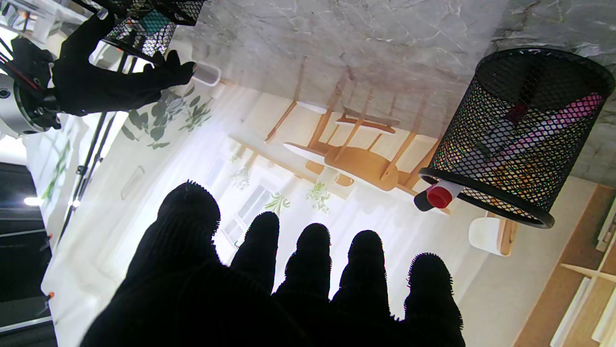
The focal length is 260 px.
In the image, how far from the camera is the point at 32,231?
2.218 meters

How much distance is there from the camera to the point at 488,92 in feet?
0.626

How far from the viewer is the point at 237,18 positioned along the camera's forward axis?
0.335 metres

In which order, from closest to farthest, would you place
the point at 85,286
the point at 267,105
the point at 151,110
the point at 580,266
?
the point at 580,266 → the point at 267,105 → the point at 85,286 → the point at 151,110

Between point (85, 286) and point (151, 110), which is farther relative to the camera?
point (151, 110)

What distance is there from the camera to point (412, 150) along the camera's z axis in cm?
46.7

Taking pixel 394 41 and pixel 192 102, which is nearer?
pixel 394 41

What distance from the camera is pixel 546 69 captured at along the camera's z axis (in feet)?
0.543

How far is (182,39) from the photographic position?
1.980ft

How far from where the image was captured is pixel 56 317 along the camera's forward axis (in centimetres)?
94.4

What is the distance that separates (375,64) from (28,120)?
41.9 cm

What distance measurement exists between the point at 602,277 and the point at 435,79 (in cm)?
28.7

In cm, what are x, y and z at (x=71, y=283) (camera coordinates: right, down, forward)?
(-86.6, 40.1, 97.7)

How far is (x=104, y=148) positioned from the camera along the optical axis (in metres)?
1.241

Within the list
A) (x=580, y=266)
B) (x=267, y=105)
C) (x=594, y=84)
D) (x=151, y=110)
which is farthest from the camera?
(x=151, y=110)

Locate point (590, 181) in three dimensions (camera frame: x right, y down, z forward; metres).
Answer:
(0.362, 0.006, 0.322)

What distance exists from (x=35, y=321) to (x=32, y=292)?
0.237 m

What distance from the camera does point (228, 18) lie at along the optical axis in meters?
0.349

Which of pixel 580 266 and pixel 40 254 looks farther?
pixel 40 254

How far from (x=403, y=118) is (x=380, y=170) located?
10.0 centimetres

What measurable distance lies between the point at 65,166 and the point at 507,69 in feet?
6.360

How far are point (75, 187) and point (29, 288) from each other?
152.0cm

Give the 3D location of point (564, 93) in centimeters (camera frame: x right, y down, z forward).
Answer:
(17.0, -5.4, 16.7)
